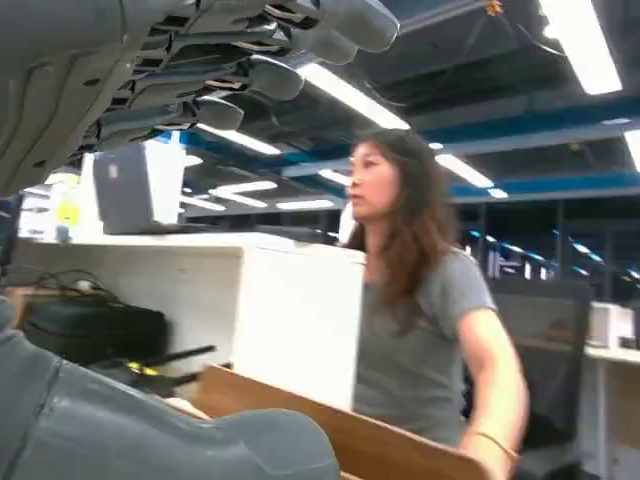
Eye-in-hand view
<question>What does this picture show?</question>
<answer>A woman with long brown hair and a grey T-shirt is in an office with bright ceiling lights, next to an open cardboard box, with grey robot parts in the foreground.</answer>
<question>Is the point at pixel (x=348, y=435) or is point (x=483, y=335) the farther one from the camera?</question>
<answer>point (x=483, y=335)</answer>
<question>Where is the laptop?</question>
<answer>The laptop is on top of the white desk or counter.</answer>
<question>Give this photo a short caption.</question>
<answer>Woman in an office beside a robot</answer>
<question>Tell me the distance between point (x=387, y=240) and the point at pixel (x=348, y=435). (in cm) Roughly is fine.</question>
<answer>70cm</answer>
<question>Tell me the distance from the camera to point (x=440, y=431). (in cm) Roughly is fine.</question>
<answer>82cm</answer>
